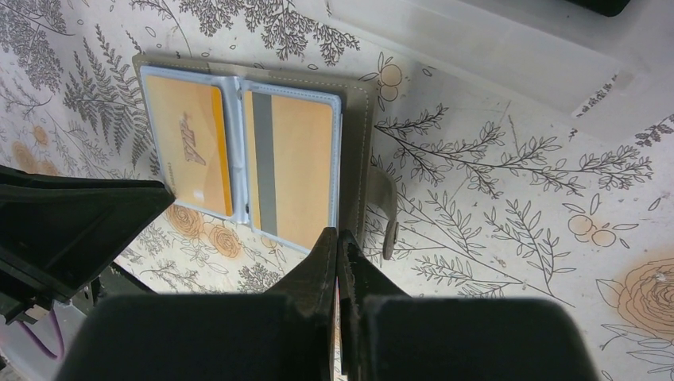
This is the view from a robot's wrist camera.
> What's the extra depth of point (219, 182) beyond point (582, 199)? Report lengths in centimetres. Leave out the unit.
7.2
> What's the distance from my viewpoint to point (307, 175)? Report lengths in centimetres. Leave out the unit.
18.2
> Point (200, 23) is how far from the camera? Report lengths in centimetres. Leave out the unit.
19.0
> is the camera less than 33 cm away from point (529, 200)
Yes
